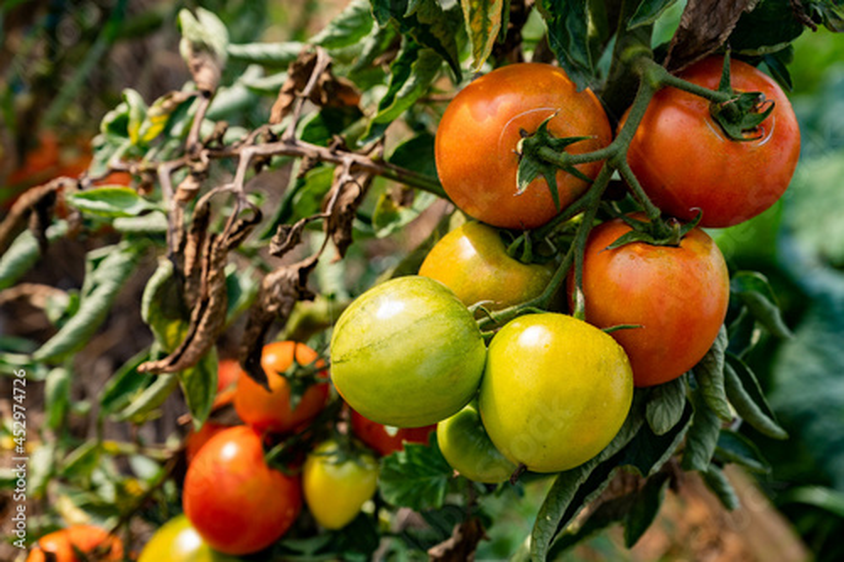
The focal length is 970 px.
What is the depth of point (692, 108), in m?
0.360
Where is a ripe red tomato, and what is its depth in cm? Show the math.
Position in the image: (498, 137)
Edge pixels: (453, 199), (573, 85)
Size in the image = √((573 − 453)² + (199 − 85)²) = 166 px
Physical size ≈ 6.4 cm
Depth = focal length × physical size ÷ size in the image = 970 × 6.4 ÷ 166 = 37.4 cm
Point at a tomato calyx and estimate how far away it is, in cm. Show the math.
Position in the image: (542, 164)
Edge pixels: (541, 124), (557, 210)
Size in the image = √((557 − 541)² + (210 − 124)²) = 87 px
Physical size ≈ 3.2 cm
Depth = focal length × physical size ÷ size in the image = 970 × 3.2 ÷ 87 = 35.7 cm
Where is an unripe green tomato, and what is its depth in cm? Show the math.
Position in the image: (407, 353)
Edge pixels: (331, 362), (483, 345)
Size in the image = √((483 − 331)² + (362 − 345)²) = 153 px
Physical size ≈ 5.4 cm
Depth = focal length × physical size ÷ size in the image = 970 × 5.4 ÷ 153 = 34.2 cm
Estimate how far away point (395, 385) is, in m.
0.339
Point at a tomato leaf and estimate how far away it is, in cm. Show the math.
Position in the image: (714, 377)
Edge pixels: (719, 417), (721, 326)
Size in the image = √((721 − 719)² + (417 − 326)²) = 91 px
Physical size ≈ 3.6 cm
Depth = focal length × physical size ÷ size in the image = 970 × 3.6 ÷ 91 = 38.4 cm
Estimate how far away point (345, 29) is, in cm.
47.4
